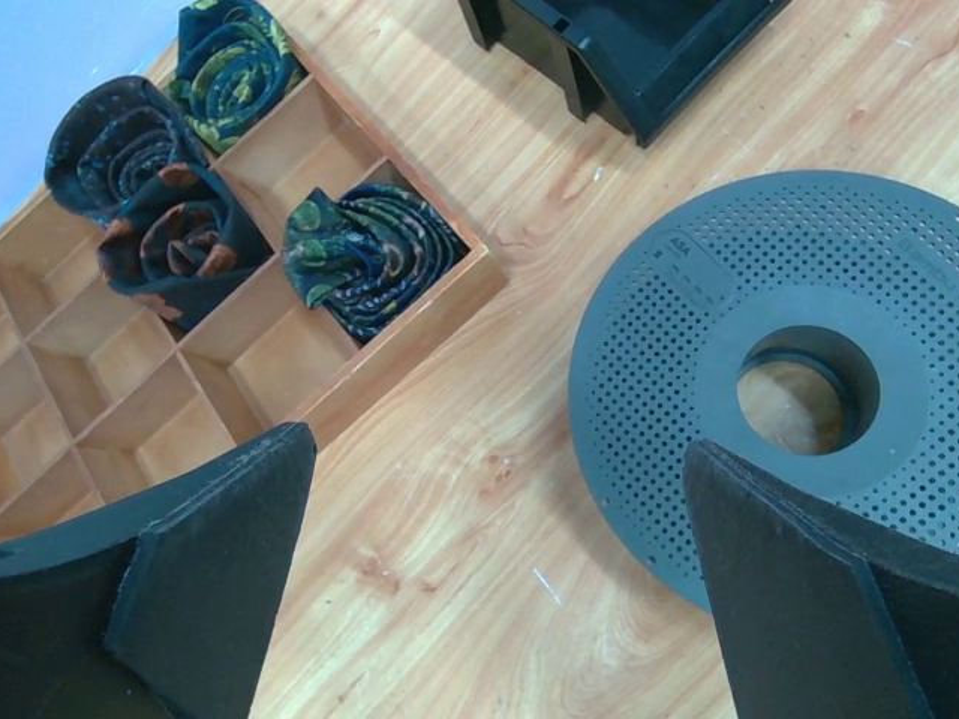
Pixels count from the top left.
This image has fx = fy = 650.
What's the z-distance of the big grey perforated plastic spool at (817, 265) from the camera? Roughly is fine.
11 inches

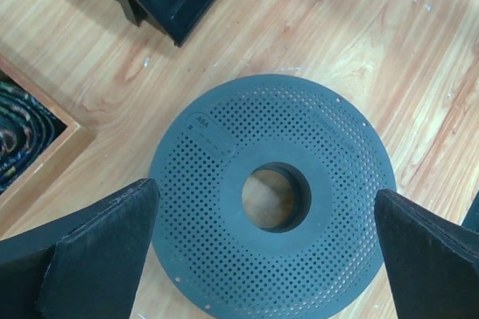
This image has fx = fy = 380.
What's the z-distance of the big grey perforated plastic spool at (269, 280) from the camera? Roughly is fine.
11 inches

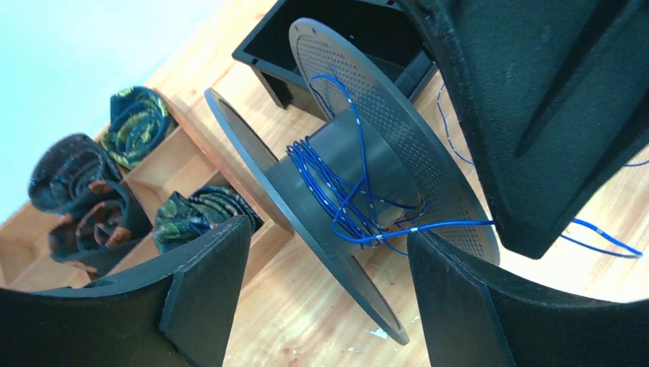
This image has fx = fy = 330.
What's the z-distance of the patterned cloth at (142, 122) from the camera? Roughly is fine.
16 inches

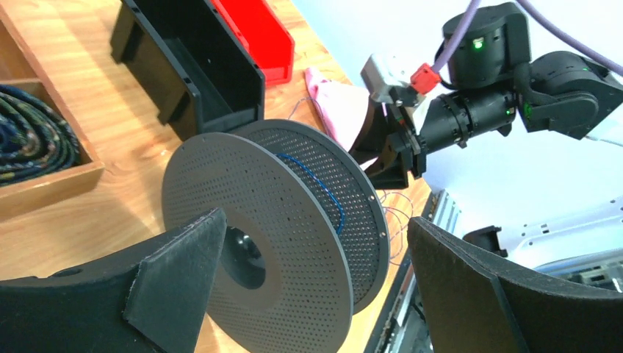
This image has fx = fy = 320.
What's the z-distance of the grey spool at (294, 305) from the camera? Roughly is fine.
8 inches

